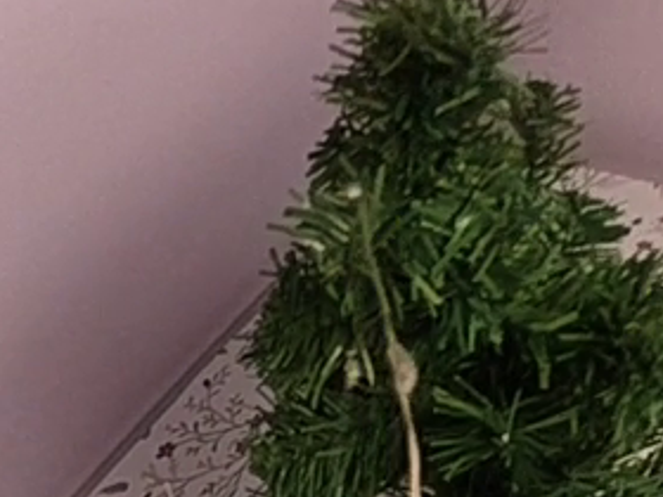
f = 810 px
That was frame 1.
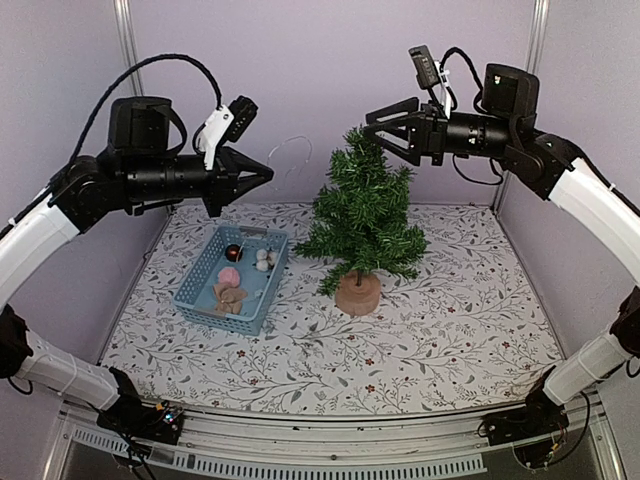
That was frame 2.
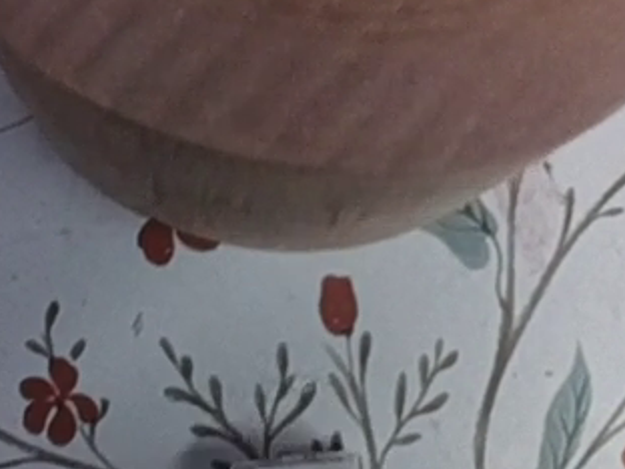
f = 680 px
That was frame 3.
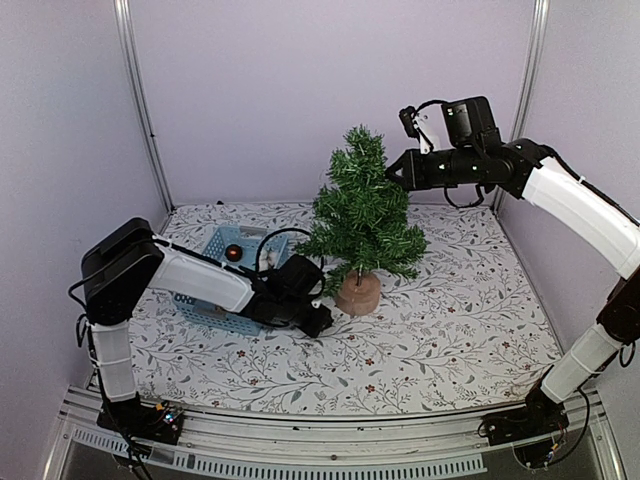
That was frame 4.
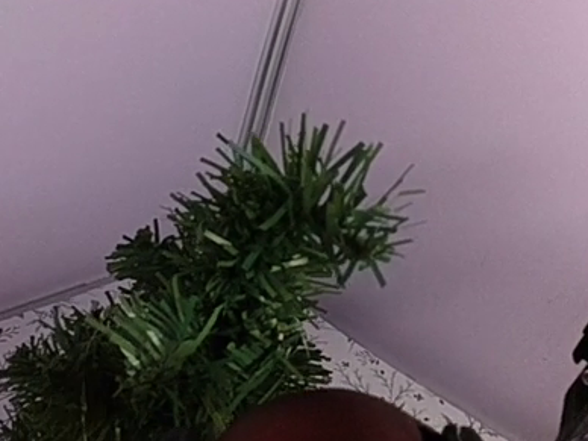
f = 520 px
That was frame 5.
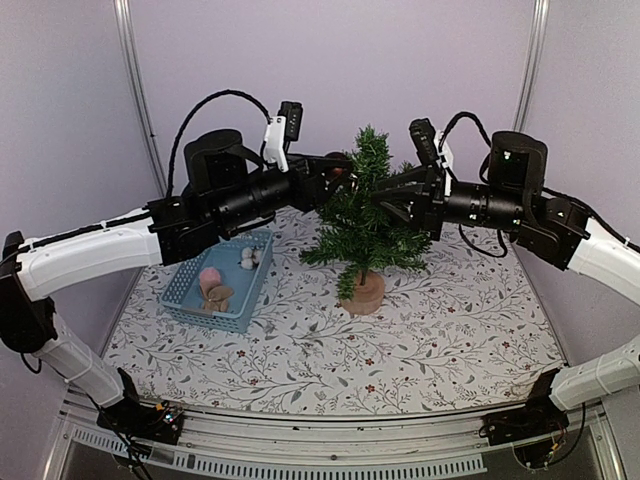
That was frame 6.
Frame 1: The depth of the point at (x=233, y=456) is 67 cm.
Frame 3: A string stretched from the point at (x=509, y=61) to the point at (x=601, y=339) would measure 7 cm.
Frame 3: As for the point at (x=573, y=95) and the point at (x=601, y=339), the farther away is the point at (x=601, y=339).
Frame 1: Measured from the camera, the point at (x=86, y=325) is 69 cm away.
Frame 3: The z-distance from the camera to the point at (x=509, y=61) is 6 cm.
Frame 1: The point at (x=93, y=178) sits 66 cm from the camera.
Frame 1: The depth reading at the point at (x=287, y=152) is 84 cm.
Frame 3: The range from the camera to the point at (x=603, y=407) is 11 cm.
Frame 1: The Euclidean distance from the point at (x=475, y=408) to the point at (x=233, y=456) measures 47 cm.
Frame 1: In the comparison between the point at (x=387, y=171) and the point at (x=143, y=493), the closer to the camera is the point at (x=387, y=171).
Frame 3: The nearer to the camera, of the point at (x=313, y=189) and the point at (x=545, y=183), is the point at (x=313, y=189).
